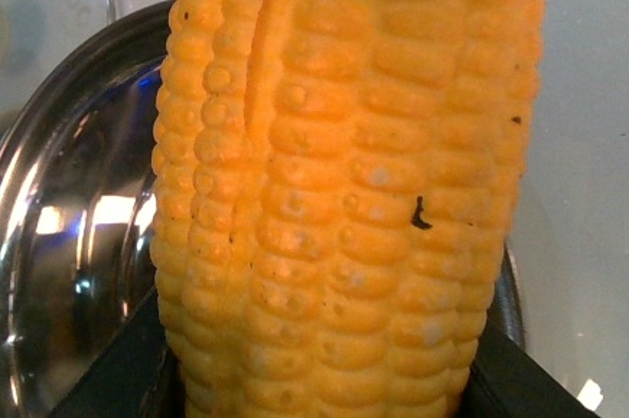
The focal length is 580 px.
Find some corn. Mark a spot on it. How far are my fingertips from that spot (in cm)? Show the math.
Where the fingertips would meet: pixel (296, 270), depth ≈ 10.0 cm
Corn: pixel (351, 134), depth ≈ 6.0 cm
Forward = object depth - fingertip depth = 6.0 - 10.0 = -4.0 cm
Right of the fingertips ≈ 0.3 cm
Down from the fingertips ≈ -2.3 cm
Straight-line distance = √(forward² + right² + down²) = √((-4.0)² + 0.3² + (-2.3)²) = 4.6 cm
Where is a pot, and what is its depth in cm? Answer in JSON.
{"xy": [20, 222], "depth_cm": 25.2}
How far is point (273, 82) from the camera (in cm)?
6.2
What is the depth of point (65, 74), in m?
0.23
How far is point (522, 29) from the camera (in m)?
0.06
